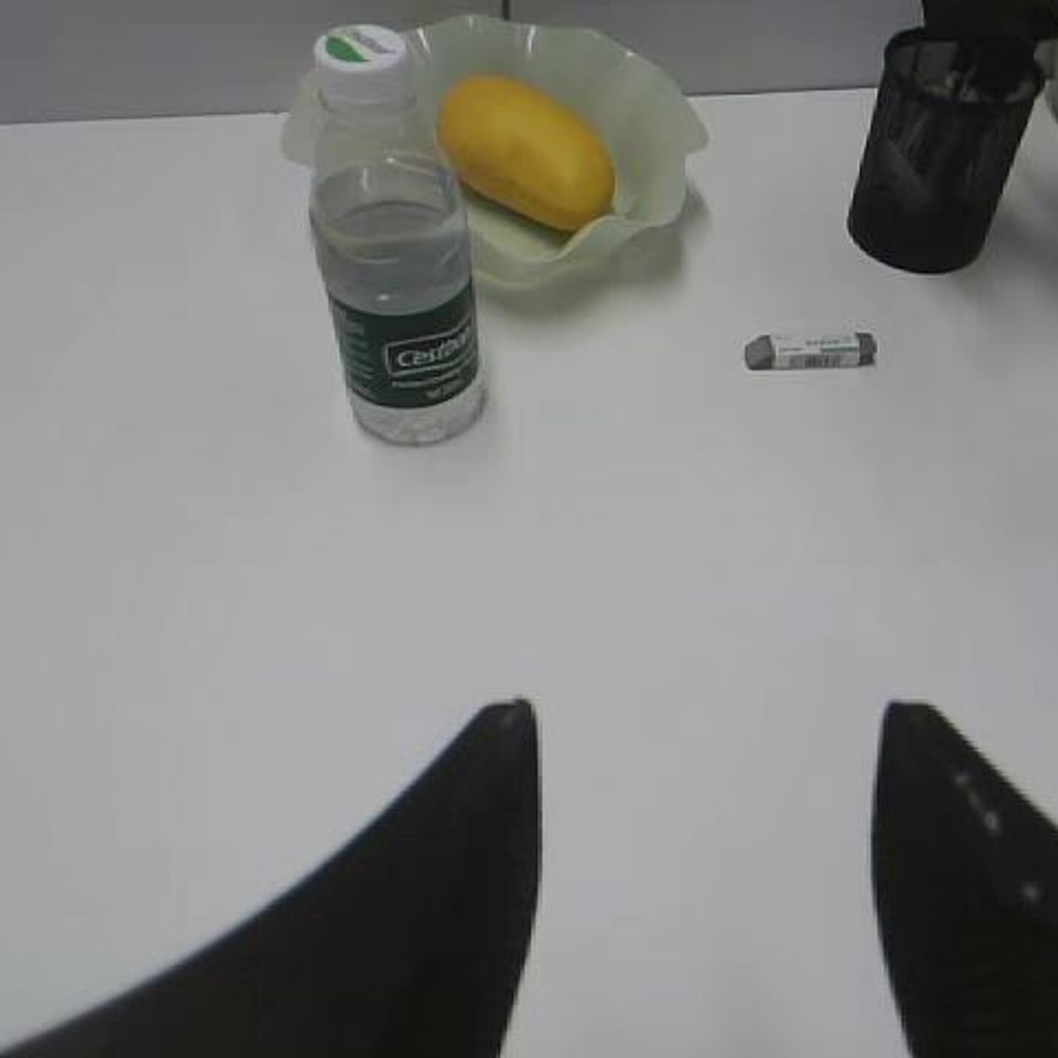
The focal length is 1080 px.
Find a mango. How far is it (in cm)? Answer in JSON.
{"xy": [516, 144], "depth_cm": 55.9}
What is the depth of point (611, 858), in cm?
37.0
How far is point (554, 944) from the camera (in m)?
0.35
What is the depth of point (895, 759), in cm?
10.6
